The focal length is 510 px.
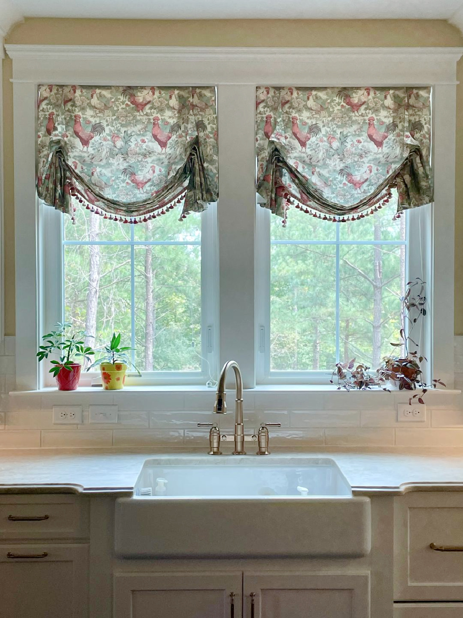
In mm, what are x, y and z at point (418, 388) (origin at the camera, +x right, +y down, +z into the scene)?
(862, 365, 2365)

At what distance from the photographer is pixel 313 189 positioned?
235cm

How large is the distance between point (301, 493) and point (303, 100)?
1737mm

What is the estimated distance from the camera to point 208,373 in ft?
8.05

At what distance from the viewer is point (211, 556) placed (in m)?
1.74

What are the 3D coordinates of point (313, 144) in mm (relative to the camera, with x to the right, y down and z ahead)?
(380, -760, 2371)

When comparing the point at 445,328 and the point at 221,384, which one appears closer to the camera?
the point at 221,384

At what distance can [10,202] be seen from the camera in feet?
7.69

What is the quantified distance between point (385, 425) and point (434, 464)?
310mm

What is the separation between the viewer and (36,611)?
1.78 meters

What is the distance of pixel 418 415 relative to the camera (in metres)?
2.33

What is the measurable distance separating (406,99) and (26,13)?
5.77ft

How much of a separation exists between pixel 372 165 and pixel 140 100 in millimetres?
1109

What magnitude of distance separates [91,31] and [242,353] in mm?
1605

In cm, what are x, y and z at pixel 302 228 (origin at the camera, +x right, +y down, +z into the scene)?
(34, -39, 248)

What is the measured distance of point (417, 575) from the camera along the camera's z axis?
1.80 meters

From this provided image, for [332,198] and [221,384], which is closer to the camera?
[221,384]

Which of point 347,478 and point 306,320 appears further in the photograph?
point 306,320

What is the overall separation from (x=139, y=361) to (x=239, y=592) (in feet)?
3.68

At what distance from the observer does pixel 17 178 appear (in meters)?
2.32

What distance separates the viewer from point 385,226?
249cm
